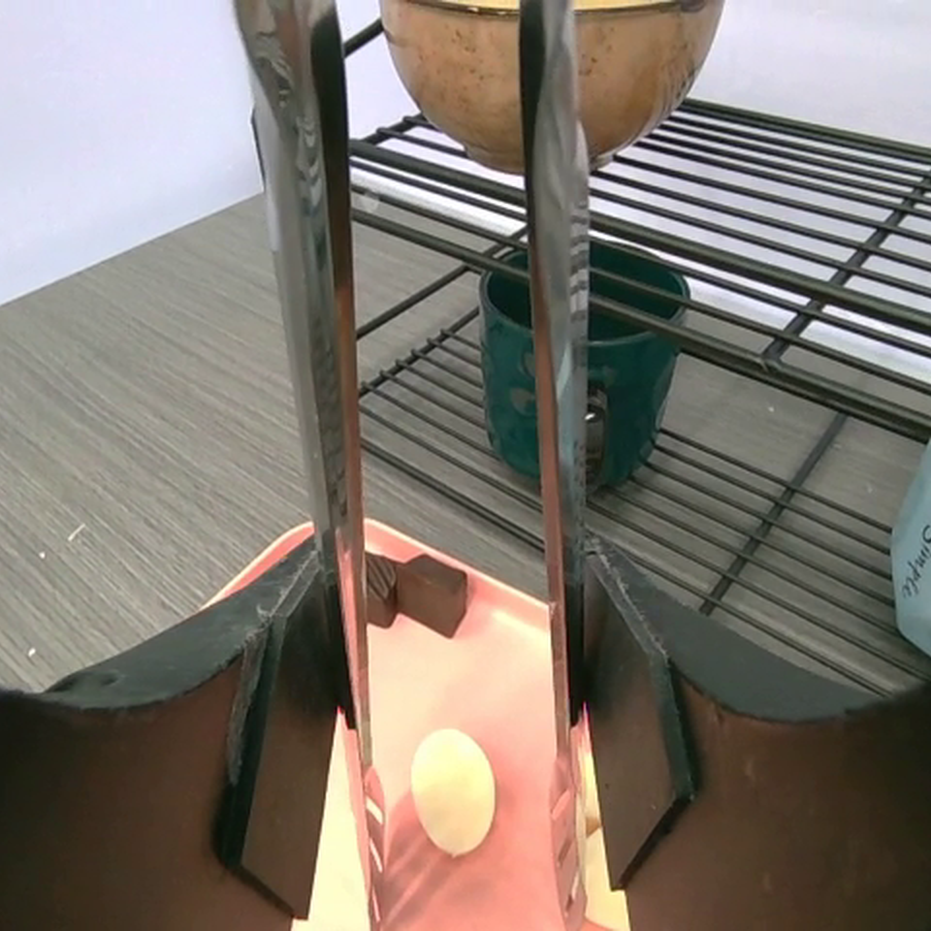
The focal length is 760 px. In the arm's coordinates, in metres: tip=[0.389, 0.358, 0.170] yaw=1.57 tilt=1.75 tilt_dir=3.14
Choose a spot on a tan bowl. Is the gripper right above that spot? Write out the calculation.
Tan bowl: at (454, 49)
Going straight down, the gripper lands at: (477, 868)
Error right in the image ≈ -0.004 m
Error up in the image ≈ 0.177 m
Image right, in the arm's axes = (cos(yaw), sin(yaw)) = (cos(1.57), sin(1.57)) = (0.001, 1.000)
Image up, in the arm's axes = (-sin(yaw), cos(yaw)) = (-1.000, 0.001)
Move = error right * image right + error up * image up = -0.004 * (0.001, 1.000) + 0.177 * (-1.000, 0.001) = (-0.177, -0.004) m
New position = tip + move = (0.389, 0.358) + (-0.177, -0.004) = (0.212, 0.354) m
Length of the move = sqrt((-0.177)^2 + (-0.004)^2) = 0.177 m
Lined up (within 0.02 m)? 0.177 >= 0.02, so no
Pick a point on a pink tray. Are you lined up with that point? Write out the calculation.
Pink tray: at (480, 683)
Going straight down, the gripper lands at: (477, 868)
Error right in the image ≈ 0.001 m
Error up in the image ≈ 0.067 m
Image right, in the arm's axes = (cos(yaw), sin(yaw)) = (cos(1.57), sin(1.57)) = (0.001, 1.000)
Image up, in the arm's axes = (-sin(yaw), cos(yaw)) = (-1.000, 0.001)
Move = error right * image right + error up * image up = 0.001 * (0.001, 1.000) + 0.067 * (-1.000, 0.001) = (-0.067, 0.001) m
New position = tip + move = (0.389, 0.358) + (-0.067, 0.001) = (0.322, 0.359) m
Length of the move = sqrt((-0.067)^2 + 0.001^2) = 0.067 m
Lined up (within 0.02 m)? 0.067 >= 0.02, so no
